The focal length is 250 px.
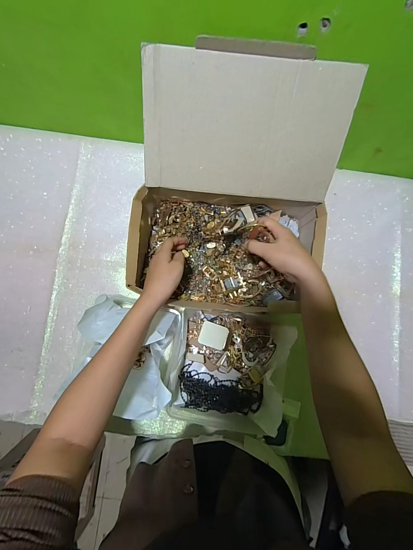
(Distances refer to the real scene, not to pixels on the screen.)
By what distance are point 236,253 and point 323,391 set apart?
290 mm

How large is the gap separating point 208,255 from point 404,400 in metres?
0.471

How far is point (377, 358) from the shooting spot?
505mm

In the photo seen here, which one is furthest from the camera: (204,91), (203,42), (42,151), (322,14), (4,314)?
(42,151)

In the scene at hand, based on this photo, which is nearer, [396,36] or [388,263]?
[396,36]

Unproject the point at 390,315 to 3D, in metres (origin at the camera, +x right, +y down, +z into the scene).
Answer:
(0.377, 0.082, 0.515)

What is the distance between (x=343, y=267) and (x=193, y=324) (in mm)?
348

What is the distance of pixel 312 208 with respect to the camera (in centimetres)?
48.1

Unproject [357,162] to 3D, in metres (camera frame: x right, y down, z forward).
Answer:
(0.321, -0.240, 0.535)

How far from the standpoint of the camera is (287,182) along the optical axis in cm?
43.3

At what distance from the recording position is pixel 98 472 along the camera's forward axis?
3.460 ft

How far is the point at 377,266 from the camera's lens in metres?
0.529

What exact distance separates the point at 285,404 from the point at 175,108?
563mm

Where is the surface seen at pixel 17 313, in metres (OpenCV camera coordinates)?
(-0.379, 0.077, 0.504)

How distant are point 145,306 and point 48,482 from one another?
205mm

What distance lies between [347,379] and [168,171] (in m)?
0.402

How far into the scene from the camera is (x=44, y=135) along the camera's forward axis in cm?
56.7

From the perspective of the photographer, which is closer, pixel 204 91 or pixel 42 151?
pixel 204 91

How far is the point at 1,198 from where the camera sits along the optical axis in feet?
1.755

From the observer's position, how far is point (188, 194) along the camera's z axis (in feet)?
1.646

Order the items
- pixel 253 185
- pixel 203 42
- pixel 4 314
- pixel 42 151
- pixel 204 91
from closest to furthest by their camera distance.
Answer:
pixel 203 42, pixel 204 91, pixel 253 185, pixel 4 314, pixel 42 151

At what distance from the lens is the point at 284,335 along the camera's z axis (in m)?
0.452

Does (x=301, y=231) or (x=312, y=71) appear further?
(x=301, y=231)
